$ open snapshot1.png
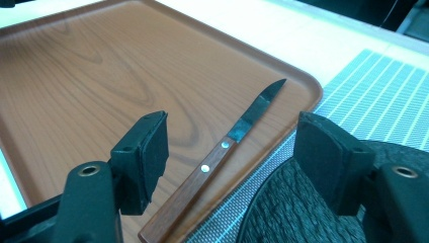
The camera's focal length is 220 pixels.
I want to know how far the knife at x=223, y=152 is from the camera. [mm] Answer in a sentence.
I'd say 173 millimeters.
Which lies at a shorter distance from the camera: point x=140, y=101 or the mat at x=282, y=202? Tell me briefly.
Closer: the mat at x=282, y=202
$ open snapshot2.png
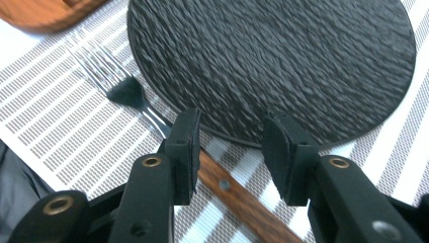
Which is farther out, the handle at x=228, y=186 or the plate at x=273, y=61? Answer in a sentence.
The plate is further away.
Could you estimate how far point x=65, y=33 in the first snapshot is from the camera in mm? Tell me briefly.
316 millimeters.
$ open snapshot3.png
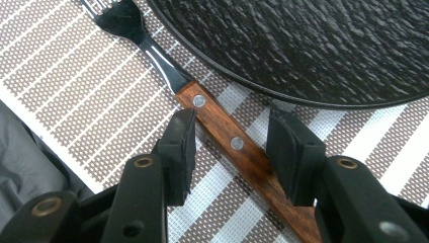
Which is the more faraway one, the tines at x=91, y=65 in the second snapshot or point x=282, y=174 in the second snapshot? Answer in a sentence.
The tines at x=91, y=65 in the second snapshot is deeper.
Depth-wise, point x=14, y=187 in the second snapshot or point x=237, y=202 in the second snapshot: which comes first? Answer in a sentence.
It looks like point x=237, y=202 in the second snapshot is nearer.
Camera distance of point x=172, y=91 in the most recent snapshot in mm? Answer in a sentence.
It's about 117 millimeters away.
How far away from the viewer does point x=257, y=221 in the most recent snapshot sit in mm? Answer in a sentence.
The depth is 110 millimeters.
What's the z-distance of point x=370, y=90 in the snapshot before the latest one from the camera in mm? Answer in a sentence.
It's about 154 millimeters away.
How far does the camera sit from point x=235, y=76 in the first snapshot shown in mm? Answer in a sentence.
Its depth is about 254 millimeters.
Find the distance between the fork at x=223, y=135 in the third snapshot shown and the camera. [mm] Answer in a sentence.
Its depth is about 101 millimeters.
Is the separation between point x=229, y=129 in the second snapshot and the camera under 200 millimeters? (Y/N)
Y.
